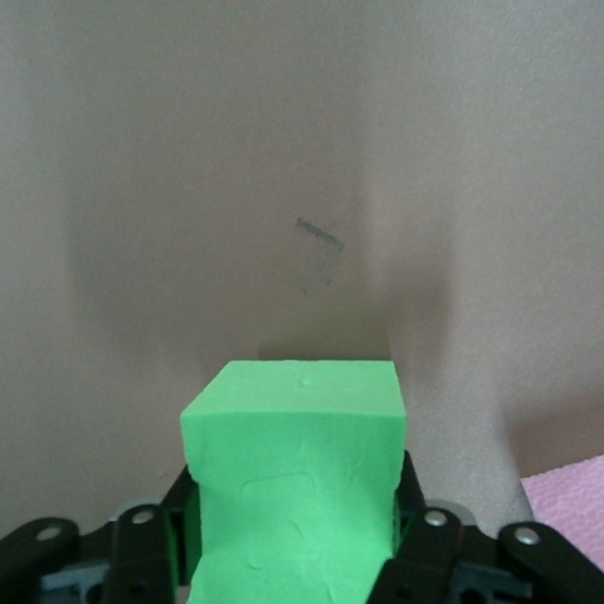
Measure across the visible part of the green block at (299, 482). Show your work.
Actual size ≈ 5.2 cm
Endpoints: (199, 482), (398, 482)
Apparent size = 398 - 199 = 199 px
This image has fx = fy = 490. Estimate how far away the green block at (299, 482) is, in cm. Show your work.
Distance = focal length × actual size / apparent size = 490 × 5.2 / 199 = 12.8 cm
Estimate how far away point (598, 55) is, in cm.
16.1
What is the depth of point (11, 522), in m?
0.216
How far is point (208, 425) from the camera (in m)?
0.127
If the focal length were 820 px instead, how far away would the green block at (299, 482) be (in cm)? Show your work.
Distance = focal length × actual size / apparent size = 820 × 5.2 / 199 = 21.4 cm
